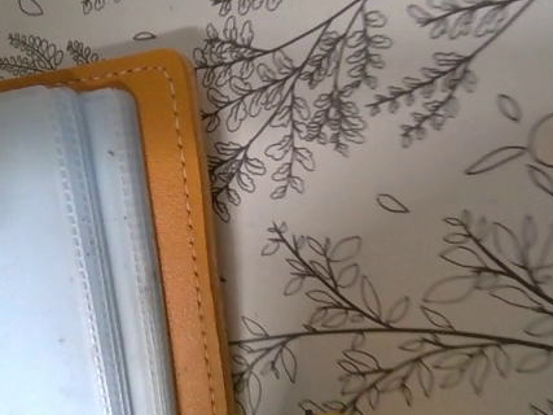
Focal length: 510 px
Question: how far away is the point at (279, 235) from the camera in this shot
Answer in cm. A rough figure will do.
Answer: 10 centimetres.

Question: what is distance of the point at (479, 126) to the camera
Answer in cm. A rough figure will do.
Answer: 8 centimetres.

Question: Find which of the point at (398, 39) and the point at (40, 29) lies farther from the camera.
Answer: The point at (40, 29).

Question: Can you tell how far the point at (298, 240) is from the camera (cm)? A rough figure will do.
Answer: 9 centimetres.

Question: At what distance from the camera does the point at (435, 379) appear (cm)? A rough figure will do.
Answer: 9 centimetres.

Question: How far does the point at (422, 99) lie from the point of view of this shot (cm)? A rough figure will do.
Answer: 9 centimetres.

